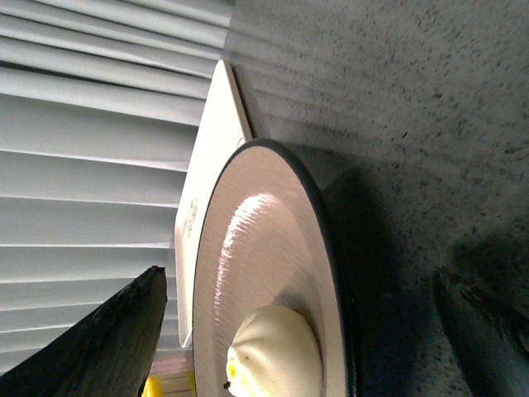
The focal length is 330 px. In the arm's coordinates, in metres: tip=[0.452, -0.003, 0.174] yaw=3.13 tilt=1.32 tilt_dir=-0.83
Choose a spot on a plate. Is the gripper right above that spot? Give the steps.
Plate: pixel (265, 248)
Spot straight below the gripper: (335, 277)
Error right in the image ~ -0.124 m
Error up in the image ~ 0.025 m
Image right, in the arm's axes = (cos(yaw), sin(yaw)) = (cos(3.13), sin(3.13)) = (-1.000, 0.012)
Image up, in the arm's axes = (-sin(yaw), cos(yaw)) = (-0.012, -1.000)
Move = error right * image right + error up * image up = -0.124 * (-1.000, 0.012) + 0.025 * (-0.012, -1.000) = (0.124, -0.026) m
Goal = tip + move = (0.452, -0.003) + (0.124, -0.026) = (0.576, -0.029) m
Length of the move = sqrt(0.124**2 + (-0.026)**2) = 0.127 m
Lined up (within 0.02 m)? 0.127 >= 0.02, so no
